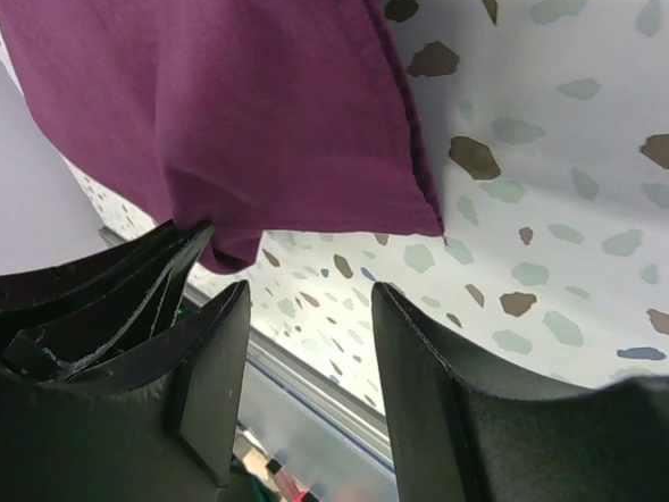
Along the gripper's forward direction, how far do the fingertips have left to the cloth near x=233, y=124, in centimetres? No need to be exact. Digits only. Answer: 6
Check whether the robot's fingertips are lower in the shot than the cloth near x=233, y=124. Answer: yes
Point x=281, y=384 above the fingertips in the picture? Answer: no
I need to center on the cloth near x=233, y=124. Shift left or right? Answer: left
